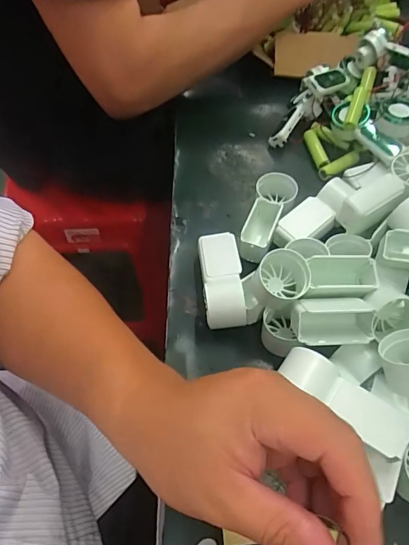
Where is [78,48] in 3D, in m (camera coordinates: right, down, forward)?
(-0.129, -0.228, 0.457)

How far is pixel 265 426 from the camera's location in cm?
17.7

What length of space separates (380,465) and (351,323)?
0.105m

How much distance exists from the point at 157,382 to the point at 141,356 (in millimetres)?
32

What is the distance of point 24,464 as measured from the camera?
0.969 feet

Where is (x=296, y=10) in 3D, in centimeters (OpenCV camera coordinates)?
(11.6, -32.7, 55.5)

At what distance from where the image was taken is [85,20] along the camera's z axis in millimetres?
444

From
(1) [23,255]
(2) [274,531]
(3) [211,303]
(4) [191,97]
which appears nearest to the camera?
(2) [274,531]

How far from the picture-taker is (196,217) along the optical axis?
442 millimetres

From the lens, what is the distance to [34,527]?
27.4 cm

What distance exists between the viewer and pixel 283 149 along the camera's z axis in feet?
1.623

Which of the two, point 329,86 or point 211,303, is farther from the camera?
point 329,86

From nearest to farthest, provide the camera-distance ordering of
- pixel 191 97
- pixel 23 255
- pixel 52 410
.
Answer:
pixel 23 255 < pixel 52 410 < pixel 191 97

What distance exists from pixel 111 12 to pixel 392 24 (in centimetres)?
37.2

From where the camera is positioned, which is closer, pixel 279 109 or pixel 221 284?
pixel 221 284

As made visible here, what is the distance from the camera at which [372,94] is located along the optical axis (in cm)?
48.2

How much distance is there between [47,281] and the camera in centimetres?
31.2

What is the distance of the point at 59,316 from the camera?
0.969ft

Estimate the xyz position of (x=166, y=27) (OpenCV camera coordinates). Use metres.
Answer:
(-0.040, -0.259, 0.473)

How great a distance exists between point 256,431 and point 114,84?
42.5 centimetres

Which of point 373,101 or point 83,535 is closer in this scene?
point 83,535

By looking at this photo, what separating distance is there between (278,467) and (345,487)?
0.055m

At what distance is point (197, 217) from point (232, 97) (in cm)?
21.1
